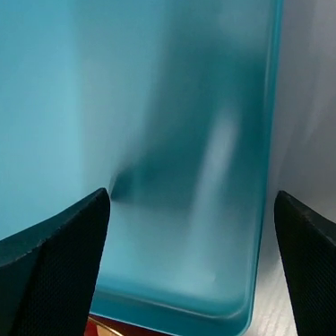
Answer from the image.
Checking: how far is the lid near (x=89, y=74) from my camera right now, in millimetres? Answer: The camera is 147 mm from the lid near (x=89, y=74).
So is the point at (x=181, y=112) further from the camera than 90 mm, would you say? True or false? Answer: true
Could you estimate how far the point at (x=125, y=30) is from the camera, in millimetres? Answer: 134 mm, roughly.
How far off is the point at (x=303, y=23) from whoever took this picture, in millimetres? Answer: The depth is 117 mm.
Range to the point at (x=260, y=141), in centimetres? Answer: 13.5 cm.
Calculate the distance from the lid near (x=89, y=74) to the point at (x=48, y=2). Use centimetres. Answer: ~3.1 cm
